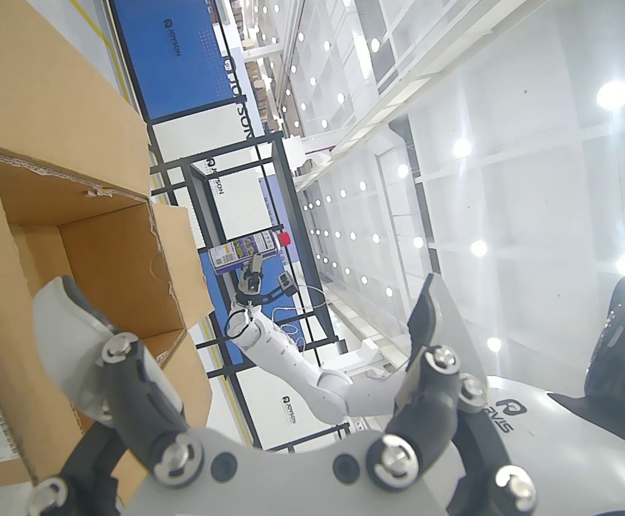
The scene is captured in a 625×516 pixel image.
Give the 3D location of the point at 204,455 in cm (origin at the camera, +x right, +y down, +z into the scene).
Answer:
(-2.3, 4.3, 5.9)

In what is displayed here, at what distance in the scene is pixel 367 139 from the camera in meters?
5.71

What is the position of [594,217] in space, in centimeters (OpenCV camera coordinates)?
(302.7, -43.6, 313.9)

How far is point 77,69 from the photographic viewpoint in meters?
0.25

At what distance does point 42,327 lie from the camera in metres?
0.07

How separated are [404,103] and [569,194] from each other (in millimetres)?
2728

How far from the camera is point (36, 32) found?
193mm

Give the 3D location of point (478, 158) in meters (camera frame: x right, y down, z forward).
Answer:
(2.297, -1.379, 4.111)

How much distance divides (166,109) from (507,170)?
4.14 metres

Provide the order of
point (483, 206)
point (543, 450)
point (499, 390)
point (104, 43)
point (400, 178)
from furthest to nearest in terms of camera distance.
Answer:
1. point (400, 178)
2. point (483, 206)
3. point (104, 43)
4. point (499, 390)
5. point (543, 450)

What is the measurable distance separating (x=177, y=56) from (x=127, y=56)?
1.689 feet

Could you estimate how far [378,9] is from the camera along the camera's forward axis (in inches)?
164.09

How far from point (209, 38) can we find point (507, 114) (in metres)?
3.59

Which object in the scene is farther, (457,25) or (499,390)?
(457,25)

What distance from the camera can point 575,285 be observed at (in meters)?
3.48

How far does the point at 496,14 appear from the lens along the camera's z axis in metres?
3.04

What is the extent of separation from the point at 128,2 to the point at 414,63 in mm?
3512

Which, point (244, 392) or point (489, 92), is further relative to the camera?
point (489, 92)

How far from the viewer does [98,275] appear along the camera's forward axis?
0.44 meters

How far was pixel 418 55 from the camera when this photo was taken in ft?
13.32

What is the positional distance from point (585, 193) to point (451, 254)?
194.2 centimetres

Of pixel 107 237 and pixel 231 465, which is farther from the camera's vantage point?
pixel 107 237

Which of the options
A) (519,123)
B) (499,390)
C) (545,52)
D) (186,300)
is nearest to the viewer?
(499,390)
